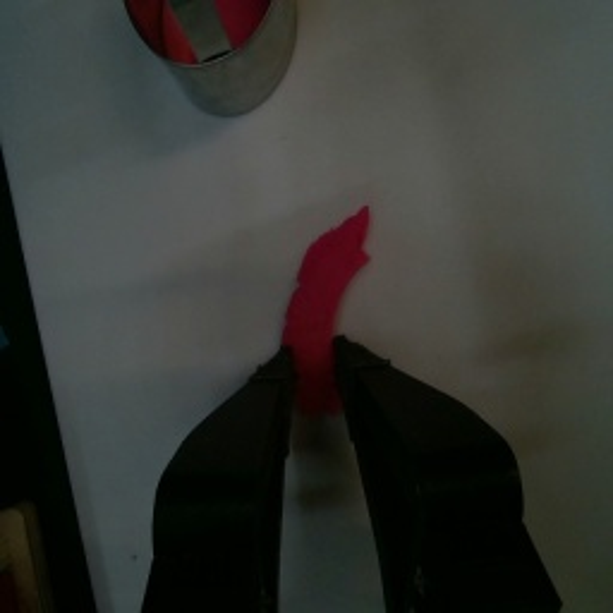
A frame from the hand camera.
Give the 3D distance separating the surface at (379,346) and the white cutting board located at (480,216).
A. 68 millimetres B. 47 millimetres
B

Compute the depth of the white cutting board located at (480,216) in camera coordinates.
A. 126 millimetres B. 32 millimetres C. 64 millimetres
A

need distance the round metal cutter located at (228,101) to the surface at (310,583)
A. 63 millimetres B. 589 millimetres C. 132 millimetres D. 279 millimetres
C

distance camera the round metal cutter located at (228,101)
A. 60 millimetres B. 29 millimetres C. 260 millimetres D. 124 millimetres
D

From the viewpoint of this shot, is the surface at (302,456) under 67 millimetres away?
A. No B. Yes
A

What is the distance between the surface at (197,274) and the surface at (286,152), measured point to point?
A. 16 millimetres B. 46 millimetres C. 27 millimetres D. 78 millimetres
B

